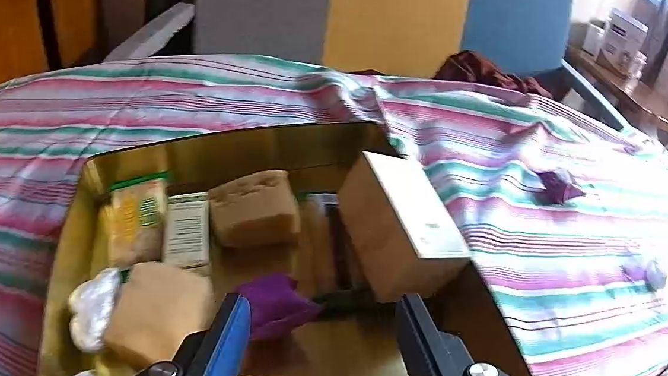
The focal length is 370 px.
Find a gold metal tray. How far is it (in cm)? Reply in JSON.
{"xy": [241, 145], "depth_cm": 32.0}
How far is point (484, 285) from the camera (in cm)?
21.2
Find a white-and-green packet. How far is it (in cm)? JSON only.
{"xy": [187, 228], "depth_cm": 24.9}
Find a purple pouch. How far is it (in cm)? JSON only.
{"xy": [273, 306], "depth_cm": 20.3}
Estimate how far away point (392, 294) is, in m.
0.226
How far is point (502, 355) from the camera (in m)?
0.191
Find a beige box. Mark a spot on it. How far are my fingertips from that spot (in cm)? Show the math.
Where the fingertips would meet: pixel (321, 298), depth ≈ 13.1 cm
Beige box: pixel (401, 228), depth ≈ 21.4 cm
Forward = object depth − fingertip depth = 21.4 − 13.1 = 8.3 cm
Right of the fingertips ≈ 4.8 cm
Down from the fingertips ≈ -2.0 cm
Total distance = √(forward² + right² + down²) = √(8.3² + 4.8² + (-2.0)²) = 9.8 cm
